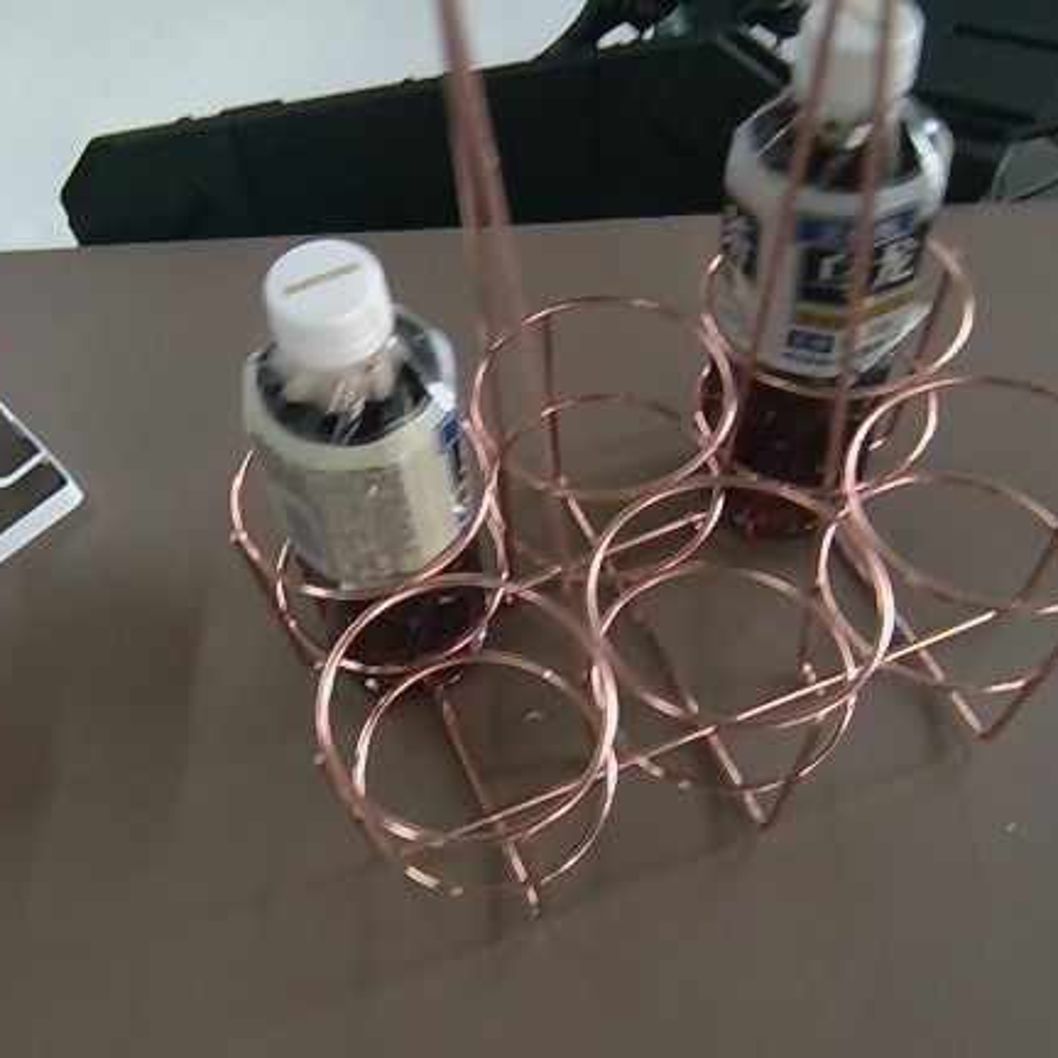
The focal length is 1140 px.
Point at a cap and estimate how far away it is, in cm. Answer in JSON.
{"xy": [324, 292], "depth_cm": 33.4}
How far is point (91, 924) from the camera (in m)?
0.456
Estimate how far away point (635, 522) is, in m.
0.513
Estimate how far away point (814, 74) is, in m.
0.327
